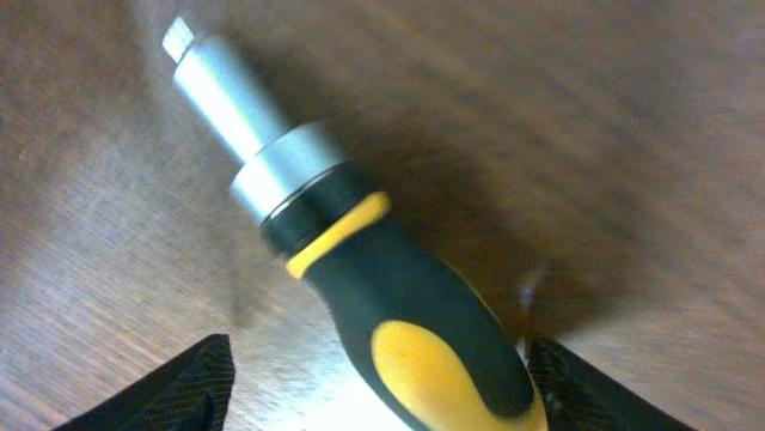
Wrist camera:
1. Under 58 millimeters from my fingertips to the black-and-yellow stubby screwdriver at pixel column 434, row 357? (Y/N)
Y
